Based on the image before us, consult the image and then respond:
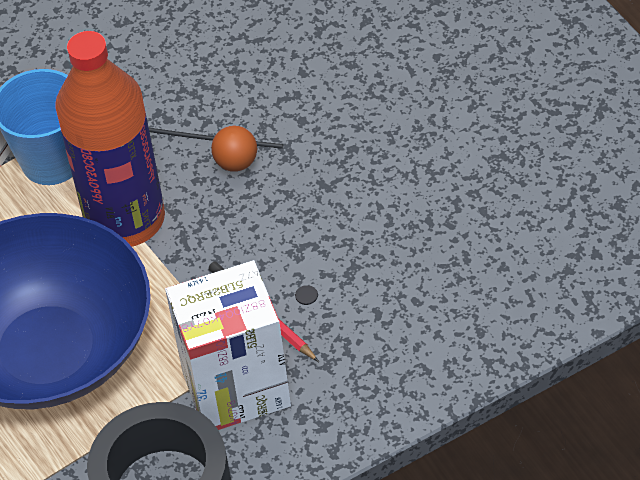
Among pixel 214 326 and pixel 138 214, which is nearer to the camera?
pixel 214 326

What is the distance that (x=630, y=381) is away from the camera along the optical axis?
2.615m

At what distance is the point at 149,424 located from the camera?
161.3cm

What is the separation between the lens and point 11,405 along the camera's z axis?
1.615 meters

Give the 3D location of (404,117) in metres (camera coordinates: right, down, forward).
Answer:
(0.075, -0.108, 1.840)

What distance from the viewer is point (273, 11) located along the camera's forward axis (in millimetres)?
1928

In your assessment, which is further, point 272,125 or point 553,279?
point 272,125

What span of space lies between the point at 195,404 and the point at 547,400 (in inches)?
40.53

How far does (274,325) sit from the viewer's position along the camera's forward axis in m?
1.569

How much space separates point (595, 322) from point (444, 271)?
13.3 cm

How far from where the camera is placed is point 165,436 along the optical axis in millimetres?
1629

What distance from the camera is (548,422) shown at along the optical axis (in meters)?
2.586

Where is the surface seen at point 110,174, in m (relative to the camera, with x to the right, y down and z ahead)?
(-0.170, -0.053, 1.690)

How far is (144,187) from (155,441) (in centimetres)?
22.1

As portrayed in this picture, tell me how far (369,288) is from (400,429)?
0.140 metres

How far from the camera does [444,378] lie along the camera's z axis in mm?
1671

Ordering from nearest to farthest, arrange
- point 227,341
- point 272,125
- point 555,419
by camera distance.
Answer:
1. point 227,341
2. point 272,125
3. point 555,419
